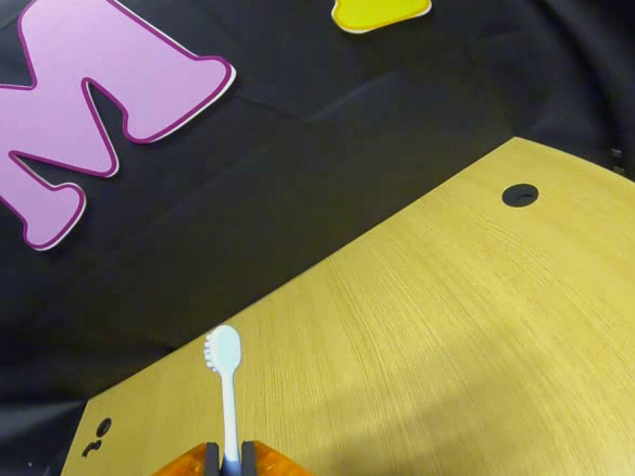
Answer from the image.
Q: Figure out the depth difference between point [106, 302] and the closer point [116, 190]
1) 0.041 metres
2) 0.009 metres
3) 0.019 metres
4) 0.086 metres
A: 4) 0.086 metres
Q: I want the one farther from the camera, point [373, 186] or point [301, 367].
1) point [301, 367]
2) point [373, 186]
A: 2) point [373, 186]
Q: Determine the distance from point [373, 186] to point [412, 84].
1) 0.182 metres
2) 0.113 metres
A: 1) 0.182 metres
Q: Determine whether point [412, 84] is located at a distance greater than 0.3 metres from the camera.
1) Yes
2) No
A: 1) Yes
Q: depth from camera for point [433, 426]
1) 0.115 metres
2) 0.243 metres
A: 2) 0.243 metres
